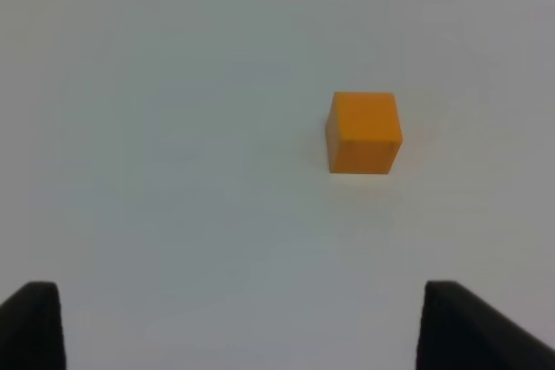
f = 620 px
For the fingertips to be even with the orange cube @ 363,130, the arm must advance 240 mm.
